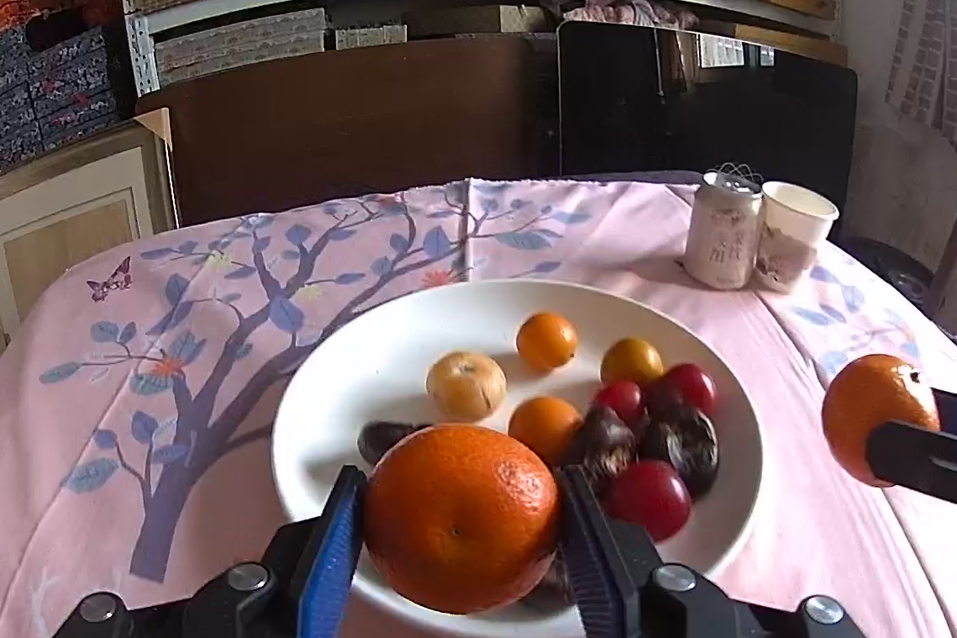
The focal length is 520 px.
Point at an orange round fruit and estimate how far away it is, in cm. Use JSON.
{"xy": [459, 503], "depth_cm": 10.1}
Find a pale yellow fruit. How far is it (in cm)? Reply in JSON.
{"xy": [468, 385], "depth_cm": 27.1}
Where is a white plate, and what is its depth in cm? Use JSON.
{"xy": [365, 373], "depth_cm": 31.3}
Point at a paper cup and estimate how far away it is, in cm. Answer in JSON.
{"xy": [795, 218], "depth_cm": 35.1}
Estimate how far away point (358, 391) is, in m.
0.30
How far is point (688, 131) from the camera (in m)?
1.07
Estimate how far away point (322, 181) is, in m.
1.07
